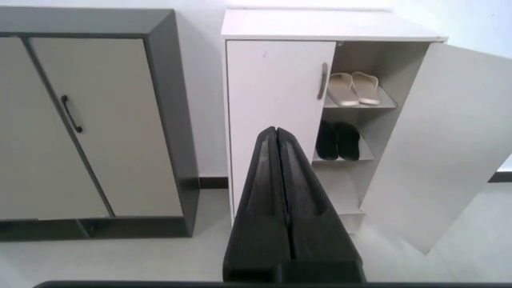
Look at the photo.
1. Pulling the black slipper to centre it in the picture: is the trailing edge its left or right side?
(a) left
(b) right
(b)
2. Which direction of camera yaw, left or right, would take the handle farther from the middle of the image?
(a) left
(b) right
(b)
3. After swapping the black slipper with the handle, is the black slipper on the left or right side of the handle, as seen by the camera?
(a) left
(b) right
(a)
